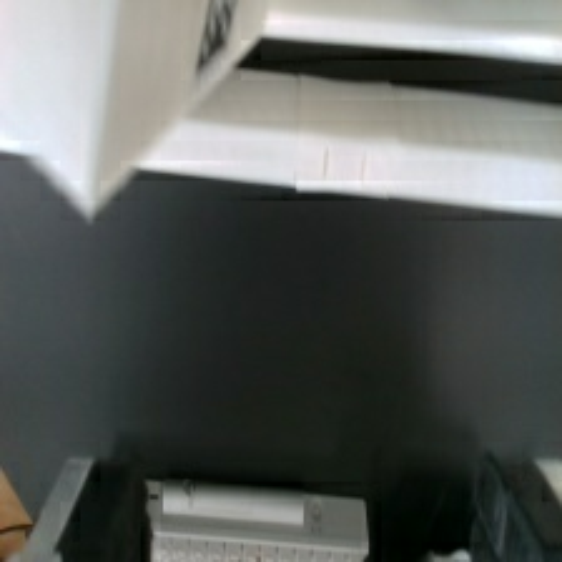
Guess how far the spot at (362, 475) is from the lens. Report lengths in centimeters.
42.2 cm.
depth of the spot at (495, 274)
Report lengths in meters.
0.287 m.
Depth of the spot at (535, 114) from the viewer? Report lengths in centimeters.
22.2 cm from the camera.
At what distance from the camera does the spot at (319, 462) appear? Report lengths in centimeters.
It's about 41.4 cm away.
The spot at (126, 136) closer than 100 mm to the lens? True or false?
true
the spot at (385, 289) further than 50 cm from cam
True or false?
false
